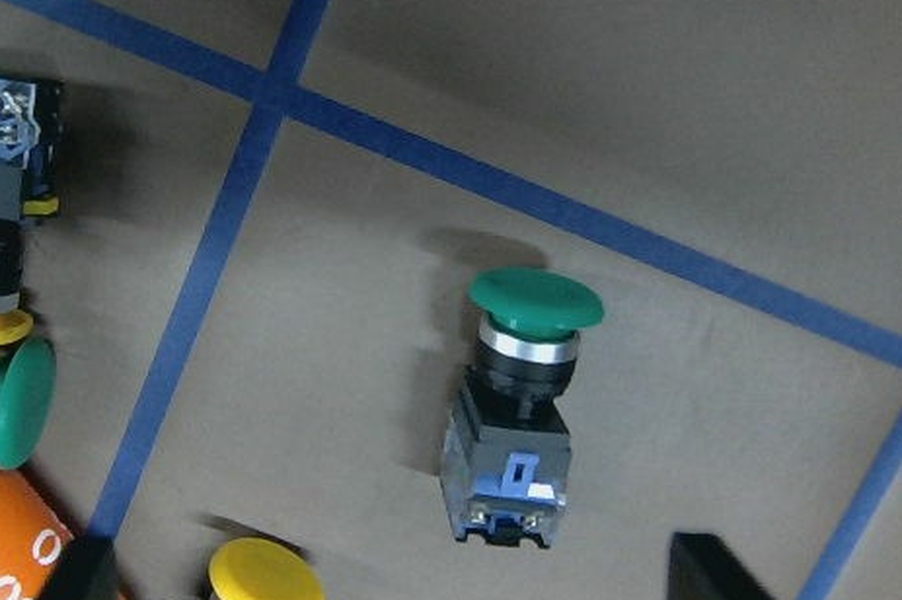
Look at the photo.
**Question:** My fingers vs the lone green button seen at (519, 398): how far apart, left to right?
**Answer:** Close to 43 millimetres right.

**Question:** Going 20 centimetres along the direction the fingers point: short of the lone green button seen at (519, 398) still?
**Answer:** No.

